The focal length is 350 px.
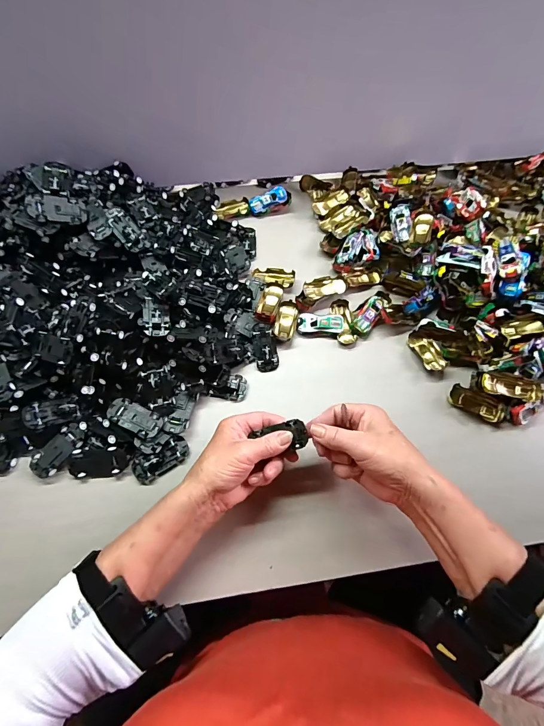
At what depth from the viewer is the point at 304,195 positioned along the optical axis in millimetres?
598

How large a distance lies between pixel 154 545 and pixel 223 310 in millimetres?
285

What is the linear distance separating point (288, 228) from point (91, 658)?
56.3 cm

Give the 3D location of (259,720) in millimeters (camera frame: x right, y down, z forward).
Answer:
(-7, 202, 197)

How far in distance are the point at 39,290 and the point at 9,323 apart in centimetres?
6.4

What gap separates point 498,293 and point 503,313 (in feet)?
0.090

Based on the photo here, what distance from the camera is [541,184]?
0.593 meters

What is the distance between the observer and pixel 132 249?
47.2 centimetres

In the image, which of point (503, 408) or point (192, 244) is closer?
point (503, 408)

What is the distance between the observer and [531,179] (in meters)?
0.610

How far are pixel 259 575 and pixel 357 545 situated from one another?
4.19 inches

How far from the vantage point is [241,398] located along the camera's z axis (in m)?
0.442

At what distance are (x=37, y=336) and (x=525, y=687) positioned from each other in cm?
55.9

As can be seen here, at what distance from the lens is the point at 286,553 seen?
368mm

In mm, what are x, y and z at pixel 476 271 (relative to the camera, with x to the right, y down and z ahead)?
(267, -120, 455)

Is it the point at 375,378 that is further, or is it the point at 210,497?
the point at 375,378

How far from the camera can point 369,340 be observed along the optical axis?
1.577 feet

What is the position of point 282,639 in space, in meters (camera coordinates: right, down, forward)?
(0.009, 0.237, 0.299)

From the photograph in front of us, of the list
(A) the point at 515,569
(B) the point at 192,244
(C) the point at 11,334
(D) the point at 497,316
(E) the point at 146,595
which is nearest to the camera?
(A) the point at 515,569

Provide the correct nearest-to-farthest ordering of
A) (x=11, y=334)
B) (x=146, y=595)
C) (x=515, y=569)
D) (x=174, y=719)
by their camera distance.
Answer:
1. (x=174, y=719)
2. (x=515, y=569)
3. (x=146, y=595)
4. (x=11, y=334)

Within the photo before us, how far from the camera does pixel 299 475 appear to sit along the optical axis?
1.323 ft

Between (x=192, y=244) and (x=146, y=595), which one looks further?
(x=192, y=244)

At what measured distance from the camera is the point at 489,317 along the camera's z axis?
0.448 meters
